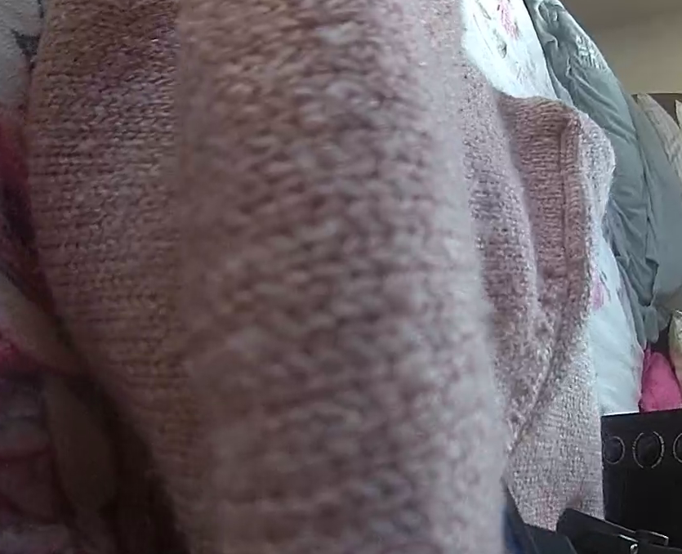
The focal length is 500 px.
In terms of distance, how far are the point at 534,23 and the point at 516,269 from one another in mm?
988

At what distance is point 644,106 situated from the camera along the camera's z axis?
1.062 meters

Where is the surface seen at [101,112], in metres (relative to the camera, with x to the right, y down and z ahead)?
(-0.042, -0.031, 0.079)

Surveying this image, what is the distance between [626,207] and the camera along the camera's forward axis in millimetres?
899

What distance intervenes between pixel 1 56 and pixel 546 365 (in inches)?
5.62

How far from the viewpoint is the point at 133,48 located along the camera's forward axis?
81 millimetres

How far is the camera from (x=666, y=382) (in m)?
0.837

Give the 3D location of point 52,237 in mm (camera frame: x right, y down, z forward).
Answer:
(-50, -9, 77)

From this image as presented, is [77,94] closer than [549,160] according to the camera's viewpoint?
Yes

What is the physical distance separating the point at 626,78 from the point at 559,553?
213.7cm

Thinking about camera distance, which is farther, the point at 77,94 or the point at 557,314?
the point at 557,314

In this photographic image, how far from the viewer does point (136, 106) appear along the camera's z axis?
80mm

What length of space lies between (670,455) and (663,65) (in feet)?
6.637

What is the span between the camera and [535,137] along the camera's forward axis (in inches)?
5.21

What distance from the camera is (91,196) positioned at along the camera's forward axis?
7.7cm

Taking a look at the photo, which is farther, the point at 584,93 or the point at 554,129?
the point at 584,93

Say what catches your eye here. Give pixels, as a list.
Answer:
- pink knit garment (326, 353)

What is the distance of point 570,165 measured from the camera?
0.421ft
